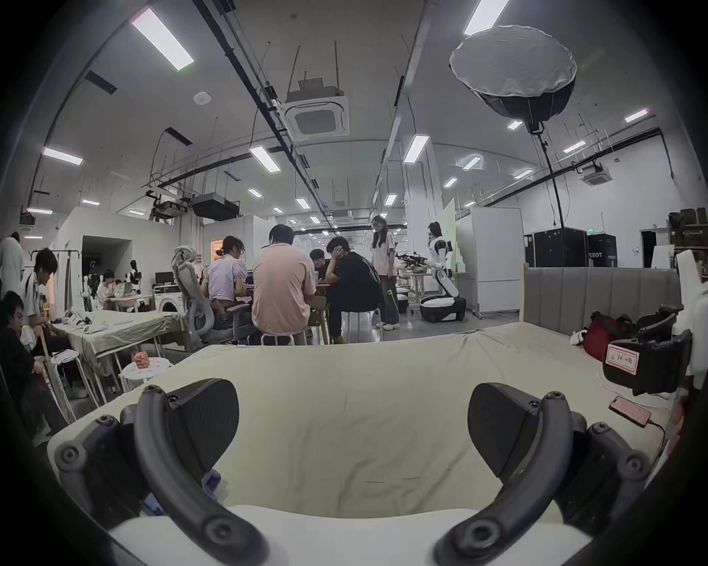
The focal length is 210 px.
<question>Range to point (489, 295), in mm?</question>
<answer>2961 mm</answer>
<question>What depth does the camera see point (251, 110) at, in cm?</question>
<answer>325.7 cm</answer>
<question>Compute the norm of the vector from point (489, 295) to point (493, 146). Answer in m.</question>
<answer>5.847 m</answer>
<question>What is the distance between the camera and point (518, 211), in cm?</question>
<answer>272.9 cm</answer>
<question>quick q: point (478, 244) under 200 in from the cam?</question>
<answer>Yep</answer>
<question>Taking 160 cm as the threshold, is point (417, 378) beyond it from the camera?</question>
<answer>Nope</answer>
